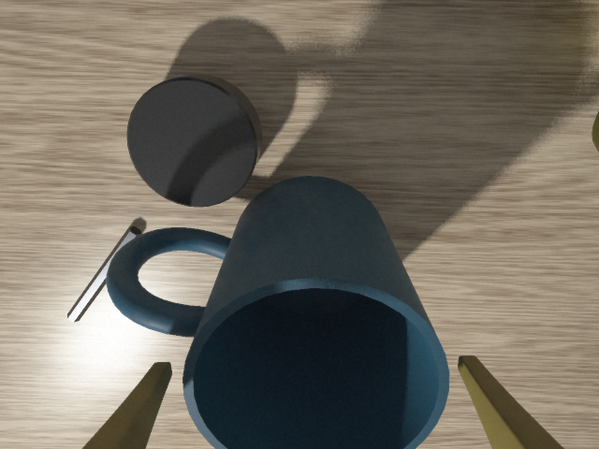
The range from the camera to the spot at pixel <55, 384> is 24.0 cm.
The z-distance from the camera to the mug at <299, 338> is 19.7 cm.
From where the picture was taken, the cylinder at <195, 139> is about 16.1 cm away.
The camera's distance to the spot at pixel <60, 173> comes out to 19.1 cm.
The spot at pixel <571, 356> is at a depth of 23.0 cm.
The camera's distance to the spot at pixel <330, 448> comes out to 14.2 cm.
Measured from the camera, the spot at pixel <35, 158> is 18.8 cm away.
